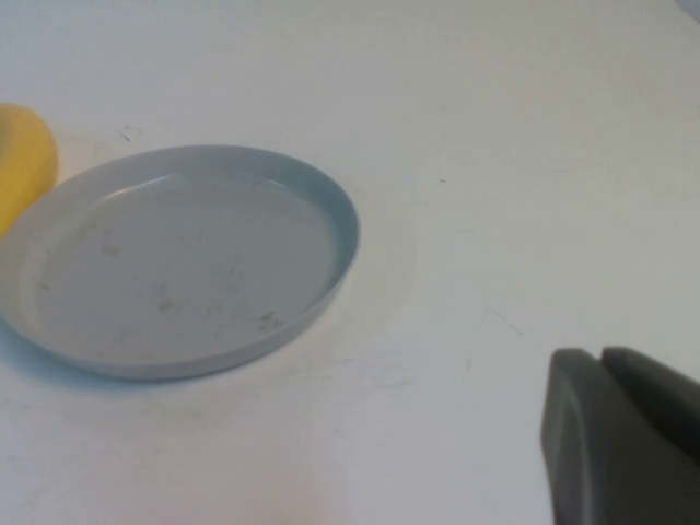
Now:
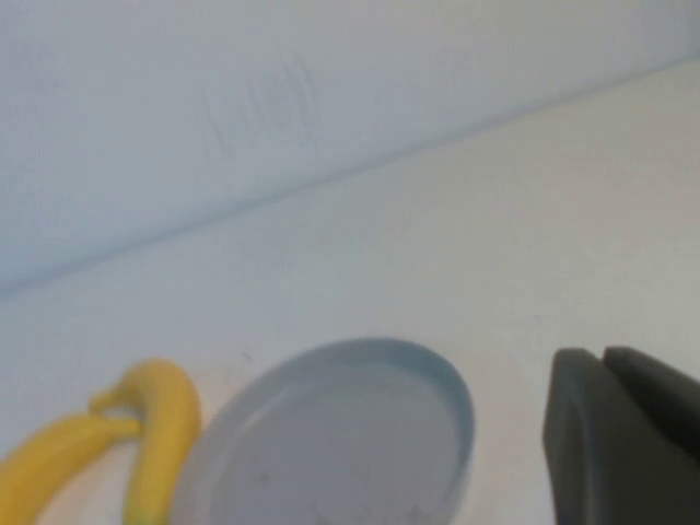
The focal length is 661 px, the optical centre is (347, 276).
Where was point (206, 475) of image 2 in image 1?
[49, 237]
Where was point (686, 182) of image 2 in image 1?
[617, 91]
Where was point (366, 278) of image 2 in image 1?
[277, 92]
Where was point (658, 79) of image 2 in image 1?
out of view
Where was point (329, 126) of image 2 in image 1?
out of view
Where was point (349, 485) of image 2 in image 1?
[208, 282]
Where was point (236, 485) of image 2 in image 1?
[82, 255]
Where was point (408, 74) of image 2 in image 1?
out of view
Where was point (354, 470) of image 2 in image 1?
[217, 270]
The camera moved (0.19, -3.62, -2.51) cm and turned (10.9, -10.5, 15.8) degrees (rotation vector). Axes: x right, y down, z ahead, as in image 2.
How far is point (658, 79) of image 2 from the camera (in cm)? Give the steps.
In image 1: out of view, so can't triangulate
Estimated depth ~ 67.3 cm
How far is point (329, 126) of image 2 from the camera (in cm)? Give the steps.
In image 1: out of view, so can't triangulate
Estimated depth ~ 71.1 cm
